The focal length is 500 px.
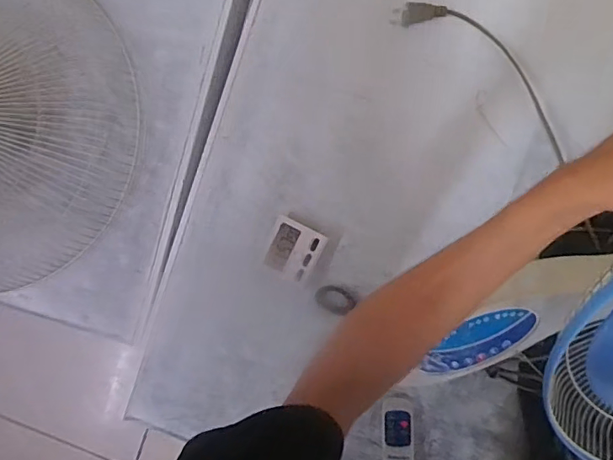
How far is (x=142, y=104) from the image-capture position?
65.9 centimetres

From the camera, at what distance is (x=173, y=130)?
2.159 ft

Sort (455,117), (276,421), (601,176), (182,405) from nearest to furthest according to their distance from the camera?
1. (601,176)
2. (276,421)
3. (455,117)
4. (182,405)

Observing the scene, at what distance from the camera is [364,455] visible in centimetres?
61.9

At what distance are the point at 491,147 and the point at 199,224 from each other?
14.67 inches

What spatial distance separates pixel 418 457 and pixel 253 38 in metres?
0.562

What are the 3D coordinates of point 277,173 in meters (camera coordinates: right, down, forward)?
(-0.035, -0.071, 0.629)

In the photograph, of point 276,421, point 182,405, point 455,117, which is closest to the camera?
point 276,421

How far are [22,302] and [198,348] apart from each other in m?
0.257

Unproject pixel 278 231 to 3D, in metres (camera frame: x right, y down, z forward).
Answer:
(-0.034, 0.001, 0.614)

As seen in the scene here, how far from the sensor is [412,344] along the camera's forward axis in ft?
1.235

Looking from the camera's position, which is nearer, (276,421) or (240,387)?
(276,421)

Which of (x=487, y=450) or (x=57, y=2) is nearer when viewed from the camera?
(x=487, y=450)

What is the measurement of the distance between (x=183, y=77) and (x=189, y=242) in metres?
0.211

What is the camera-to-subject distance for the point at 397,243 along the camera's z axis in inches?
24.09

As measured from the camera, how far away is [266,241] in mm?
628

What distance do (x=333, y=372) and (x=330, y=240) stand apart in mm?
241

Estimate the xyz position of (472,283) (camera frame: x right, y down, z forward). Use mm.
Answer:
(118, 38, 351)

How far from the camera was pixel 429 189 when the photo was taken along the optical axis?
60.2 centimetres

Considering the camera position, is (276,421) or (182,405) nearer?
(276,421)

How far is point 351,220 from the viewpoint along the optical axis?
615 mm

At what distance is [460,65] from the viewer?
1.934ft

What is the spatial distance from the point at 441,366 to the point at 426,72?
1.119ft
